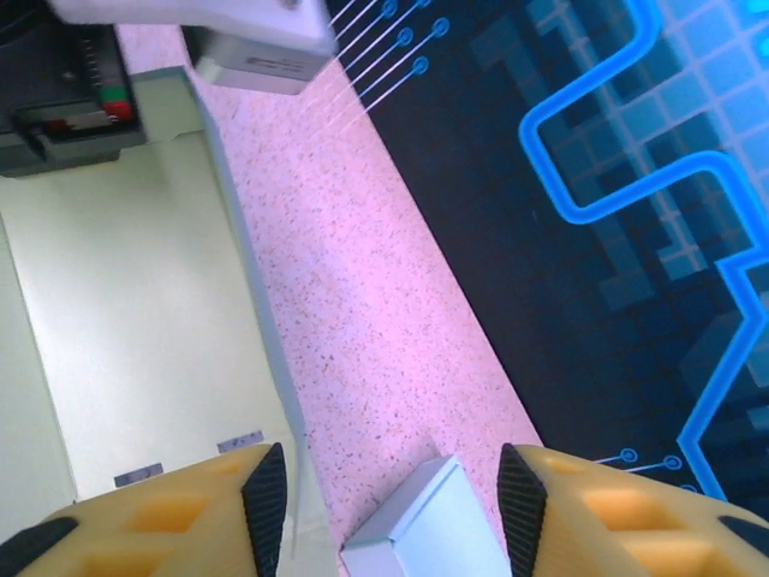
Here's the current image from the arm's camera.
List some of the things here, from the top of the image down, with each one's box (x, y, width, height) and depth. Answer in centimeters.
- white plastic device: [48, 0, 290, 94]; 13.4 cm
- black plastic device: [0, 0, 145, 177]; 10.9 cm
- black and blue mat: [329, 0, 440, 517]; 47.6 cm
- light blue box: [684, 6, 50, 52]; 40.2 cm
- light blue box: [703, 46, 55, 49]; 40.3 cm
- light blue box: [660, 73, 48, 47]; 42.3 cm
- light blue box: [621, 96, 45, 46]; 44.1 cm
- light blue box: [663, 255, 35, 25]; 46.1 cm
- white cardboard box: [341, 457, 170, 120]; 31.1 cm

